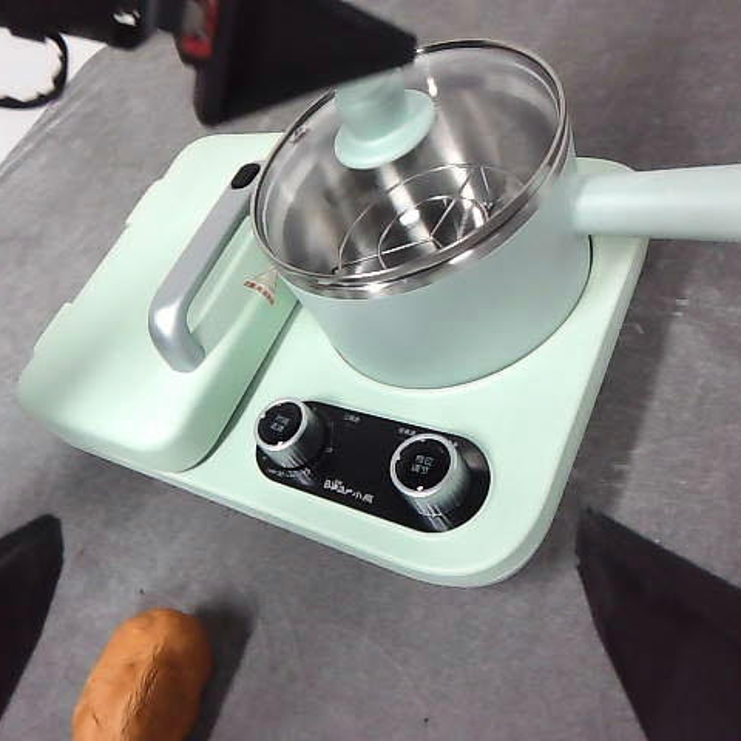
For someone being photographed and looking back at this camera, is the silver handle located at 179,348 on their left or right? right
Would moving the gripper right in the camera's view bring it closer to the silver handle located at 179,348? no
